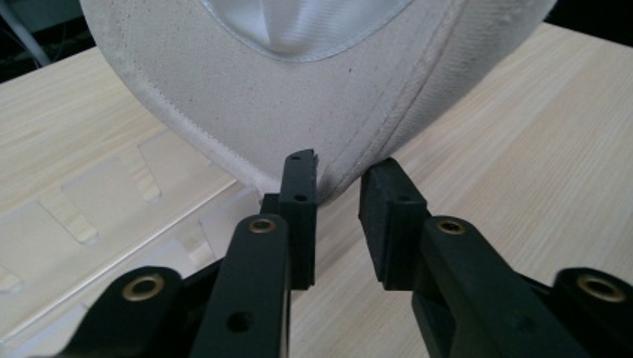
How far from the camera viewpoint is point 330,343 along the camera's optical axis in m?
0.166

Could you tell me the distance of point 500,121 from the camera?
265 millimetres

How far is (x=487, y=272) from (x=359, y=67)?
3.06 inches

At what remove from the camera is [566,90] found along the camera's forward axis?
287mm

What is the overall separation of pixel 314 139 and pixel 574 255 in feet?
0.580

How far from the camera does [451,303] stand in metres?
0.060

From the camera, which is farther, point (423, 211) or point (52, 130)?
point (52, 130)

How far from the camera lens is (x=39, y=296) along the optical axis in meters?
0.174

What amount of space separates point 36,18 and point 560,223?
5.813ft

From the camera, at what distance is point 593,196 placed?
215mm

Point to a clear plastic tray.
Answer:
[96,217]

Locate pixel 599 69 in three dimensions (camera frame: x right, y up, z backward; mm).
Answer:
(269, 103, -304)

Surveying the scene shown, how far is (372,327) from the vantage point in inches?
6.69

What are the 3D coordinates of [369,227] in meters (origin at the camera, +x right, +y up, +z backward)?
(0.016, -0.015, -0.097)

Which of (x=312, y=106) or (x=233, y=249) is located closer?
(x=233, y=249)

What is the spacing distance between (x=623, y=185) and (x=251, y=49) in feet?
0.848

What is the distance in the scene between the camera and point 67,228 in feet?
0.538

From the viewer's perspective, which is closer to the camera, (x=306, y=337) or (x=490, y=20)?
(x=490, y=20)
